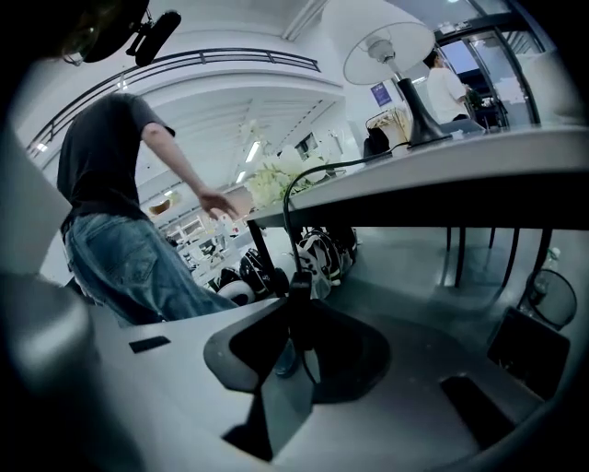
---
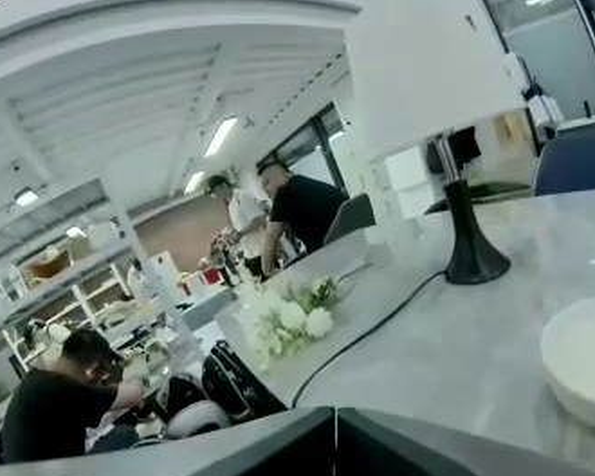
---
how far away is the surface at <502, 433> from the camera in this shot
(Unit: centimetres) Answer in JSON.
{"estimate_cm": 12}
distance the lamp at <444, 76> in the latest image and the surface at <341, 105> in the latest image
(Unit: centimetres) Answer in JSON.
{"estimate_cm": 415}
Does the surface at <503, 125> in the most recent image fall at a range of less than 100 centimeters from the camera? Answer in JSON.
{"estimate": false}
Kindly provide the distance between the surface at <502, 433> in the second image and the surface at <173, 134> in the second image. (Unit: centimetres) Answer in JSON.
{"estimate_cm": 444}
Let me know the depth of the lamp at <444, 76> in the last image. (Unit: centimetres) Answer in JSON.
{"estimate_cm": 24}
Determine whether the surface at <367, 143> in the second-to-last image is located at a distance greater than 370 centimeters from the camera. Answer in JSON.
{"estimate": false}
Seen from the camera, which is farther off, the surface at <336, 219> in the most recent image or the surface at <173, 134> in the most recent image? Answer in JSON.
{"estimate": "surface at <173, 134> in the most recent image"}
